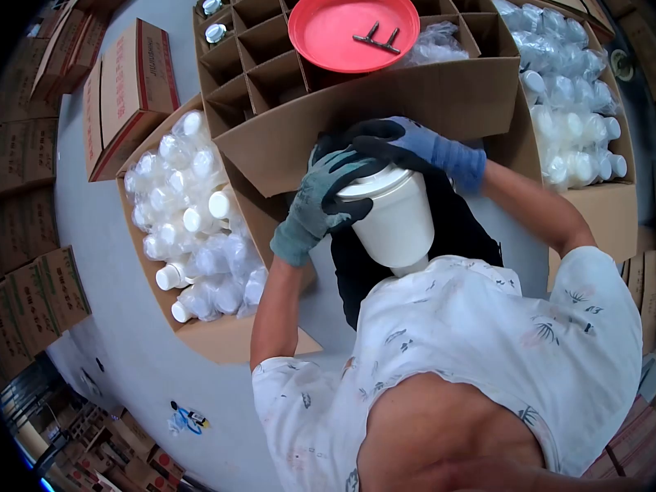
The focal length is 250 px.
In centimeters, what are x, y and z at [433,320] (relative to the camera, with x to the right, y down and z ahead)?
(11.2, 8.1, 24.6)

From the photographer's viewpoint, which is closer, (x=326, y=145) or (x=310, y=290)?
(x=326, y=145)

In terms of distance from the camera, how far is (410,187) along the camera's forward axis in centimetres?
28.4

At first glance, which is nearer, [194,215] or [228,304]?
[194,215]

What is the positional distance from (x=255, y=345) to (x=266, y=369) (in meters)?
0.042

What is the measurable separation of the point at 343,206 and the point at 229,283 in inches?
23.76

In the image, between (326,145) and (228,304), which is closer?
(326,145)

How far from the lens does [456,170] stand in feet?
0.815

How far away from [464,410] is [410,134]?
275mm

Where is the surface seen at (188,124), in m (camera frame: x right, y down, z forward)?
(-0.420, -0.354, 0.597)

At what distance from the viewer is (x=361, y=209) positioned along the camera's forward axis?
0.853ft

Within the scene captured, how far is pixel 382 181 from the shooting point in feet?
0.931

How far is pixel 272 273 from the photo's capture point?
0.341 metres

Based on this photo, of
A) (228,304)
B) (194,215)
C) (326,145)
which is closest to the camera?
(326,145)

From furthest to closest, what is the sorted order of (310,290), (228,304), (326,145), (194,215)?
1. (310,290)
2. (228,304)
3. (194,215)
4. (326,145)

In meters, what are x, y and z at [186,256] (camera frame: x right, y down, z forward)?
(-0.466, 0.036, 0.734)

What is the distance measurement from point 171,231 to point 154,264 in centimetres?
19.5

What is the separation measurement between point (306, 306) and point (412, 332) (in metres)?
0.746

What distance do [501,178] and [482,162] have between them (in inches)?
1.32

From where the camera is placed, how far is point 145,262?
772 mm

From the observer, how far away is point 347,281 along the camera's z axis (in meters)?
0.533

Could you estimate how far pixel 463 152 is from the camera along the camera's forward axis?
0.239 metres

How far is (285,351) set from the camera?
35.5 centimetres
